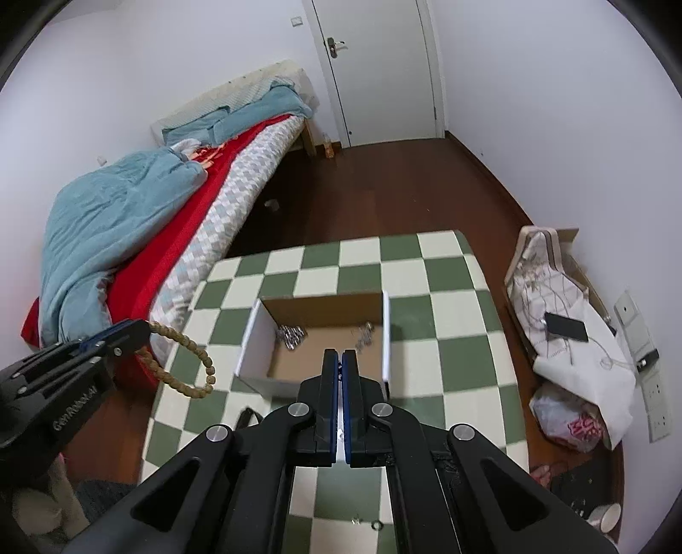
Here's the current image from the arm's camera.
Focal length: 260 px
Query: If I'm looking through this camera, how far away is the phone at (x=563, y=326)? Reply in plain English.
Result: Around 491 millimetres.
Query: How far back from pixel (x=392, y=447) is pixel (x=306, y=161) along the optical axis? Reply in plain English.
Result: By about 1954 millimetres.
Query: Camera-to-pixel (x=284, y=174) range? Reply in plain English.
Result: About 1906 millimetres.
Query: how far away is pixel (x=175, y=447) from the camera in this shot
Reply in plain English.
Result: 289 millimetres or so.
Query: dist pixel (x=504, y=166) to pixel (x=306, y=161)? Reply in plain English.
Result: They're about 1542 millimetres apart.
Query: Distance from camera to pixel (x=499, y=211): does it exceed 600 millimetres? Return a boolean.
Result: true
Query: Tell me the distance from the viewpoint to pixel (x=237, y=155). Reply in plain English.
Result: I'd estimate 1046 millimetres.
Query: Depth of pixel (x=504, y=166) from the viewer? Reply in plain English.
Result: Its depth is about 1076 millimetres.
